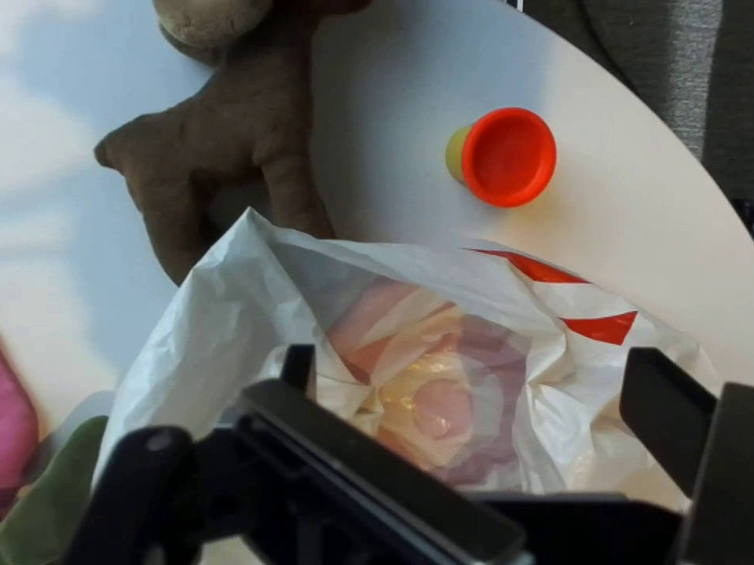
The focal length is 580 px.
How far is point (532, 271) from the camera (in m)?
0.339
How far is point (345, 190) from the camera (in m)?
0.349
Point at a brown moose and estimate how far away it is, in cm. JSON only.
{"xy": [235, 129], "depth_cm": 27.5}
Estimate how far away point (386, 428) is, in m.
0.373
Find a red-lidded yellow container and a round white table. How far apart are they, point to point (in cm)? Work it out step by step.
Red-lidded yellow container: at (503, 157), depth ≈ 31.0 cm
Round white table: at (643, 188), depth ≈ 38.2 cm
Gap across the image ≈ 11.0 cm
Depth gap = 38.2 − 31.0 = 7.2 cm
Total distance = √(gap across the image² + depth gap²) = √(11.0² + 7.2²) = 13.1 cm
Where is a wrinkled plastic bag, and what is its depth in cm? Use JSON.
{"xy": [223, 333], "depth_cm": 27.7}
